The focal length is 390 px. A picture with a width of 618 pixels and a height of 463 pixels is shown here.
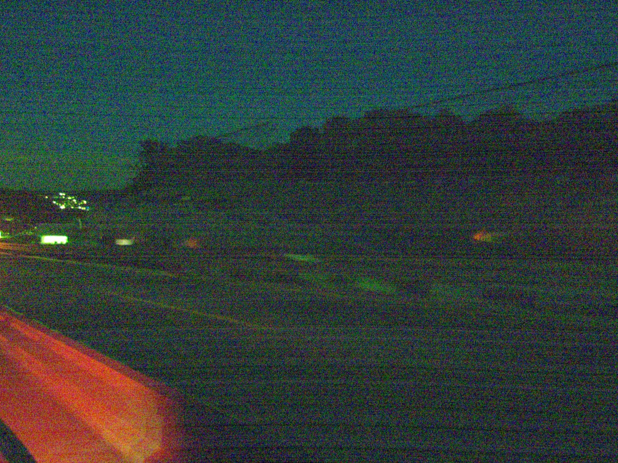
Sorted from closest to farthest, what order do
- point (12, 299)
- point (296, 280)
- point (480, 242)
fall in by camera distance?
point (12, 299) → point (296, 280) → point (480, 242)

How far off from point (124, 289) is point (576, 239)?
185 ft

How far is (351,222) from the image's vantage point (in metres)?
76.0

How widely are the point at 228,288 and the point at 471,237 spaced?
5387 cm

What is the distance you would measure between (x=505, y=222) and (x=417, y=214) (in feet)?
51.1

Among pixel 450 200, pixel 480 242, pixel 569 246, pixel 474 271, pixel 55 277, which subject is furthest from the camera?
pixel 450 200

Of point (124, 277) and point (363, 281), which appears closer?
point (363, 281)

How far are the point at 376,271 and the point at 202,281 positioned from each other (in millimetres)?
6181

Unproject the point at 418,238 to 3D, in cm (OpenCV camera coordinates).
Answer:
(1772, 104, 6295)

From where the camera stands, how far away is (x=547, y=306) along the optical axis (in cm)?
713

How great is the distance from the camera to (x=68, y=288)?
1093cm

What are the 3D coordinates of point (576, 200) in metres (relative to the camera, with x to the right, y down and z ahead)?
(41.50, -4.69, 61.11)

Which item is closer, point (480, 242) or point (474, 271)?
point (474, 271)

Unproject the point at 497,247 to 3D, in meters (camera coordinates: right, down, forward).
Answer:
(26.43, 2.20, 54.86)

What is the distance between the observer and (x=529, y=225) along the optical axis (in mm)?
56432

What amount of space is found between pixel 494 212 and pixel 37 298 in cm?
6432

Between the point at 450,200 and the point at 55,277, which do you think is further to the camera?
the point at 450,200

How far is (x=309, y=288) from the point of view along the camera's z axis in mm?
10213

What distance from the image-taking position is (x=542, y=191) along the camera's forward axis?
6591cm

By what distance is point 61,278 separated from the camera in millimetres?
14003

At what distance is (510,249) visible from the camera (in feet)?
177

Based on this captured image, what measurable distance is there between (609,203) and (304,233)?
46.8m

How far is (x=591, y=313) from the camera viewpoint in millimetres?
6471
